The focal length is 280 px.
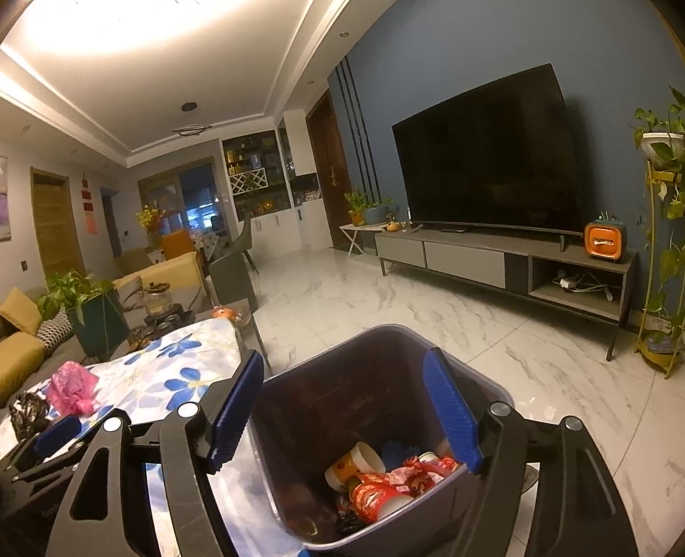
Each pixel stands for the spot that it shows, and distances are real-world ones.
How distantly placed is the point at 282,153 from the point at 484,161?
4176mm

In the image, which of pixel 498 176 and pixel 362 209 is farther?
pixel 362 209

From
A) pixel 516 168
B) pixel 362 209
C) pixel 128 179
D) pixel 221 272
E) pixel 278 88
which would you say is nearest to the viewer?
pixel 516 168

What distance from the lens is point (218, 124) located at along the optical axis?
4.055 meters

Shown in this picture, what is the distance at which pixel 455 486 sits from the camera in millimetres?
156

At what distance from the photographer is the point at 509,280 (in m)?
1.205

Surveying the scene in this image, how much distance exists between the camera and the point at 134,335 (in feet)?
2.494

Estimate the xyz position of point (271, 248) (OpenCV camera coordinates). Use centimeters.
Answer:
(-128.5, -55.3, 494.6)

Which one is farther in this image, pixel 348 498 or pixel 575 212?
pixel 575 212

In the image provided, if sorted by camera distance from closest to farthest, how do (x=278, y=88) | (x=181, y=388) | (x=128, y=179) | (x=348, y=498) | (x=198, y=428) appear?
1. (x=198, y=428)
2. (x=181, y=388)
3. (x=348, y=498)
4. (x=278, y=88)
5. (x=128, y=179)

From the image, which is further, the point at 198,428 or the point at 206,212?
the point at 206,212

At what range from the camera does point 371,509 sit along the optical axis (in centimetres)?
23.8

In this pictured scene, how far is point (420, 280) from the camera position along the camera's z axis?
7.054 ft

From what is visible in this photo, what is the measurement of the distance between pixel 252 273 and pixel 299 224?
5.048 ft

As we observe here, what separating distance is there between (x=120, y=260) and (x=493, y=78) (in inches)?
144.18

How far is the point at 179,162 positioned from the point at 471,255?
16.562 feet

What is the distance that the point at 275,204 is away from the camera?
4923 millimetres

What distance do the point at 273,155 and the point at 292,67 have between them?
2.081m

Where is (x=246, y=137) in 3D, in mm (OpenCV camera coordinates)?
(-1783, -2627, 4484)

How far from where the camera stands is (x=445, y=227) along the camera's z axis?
1.993 metres

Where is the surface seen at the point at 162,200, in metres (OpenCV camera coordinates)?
(-3.347, -1.479, 4.241)

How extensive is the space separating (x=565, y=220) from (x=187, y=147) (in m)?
5.473

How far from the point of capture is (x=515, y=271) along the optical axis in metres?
1.153
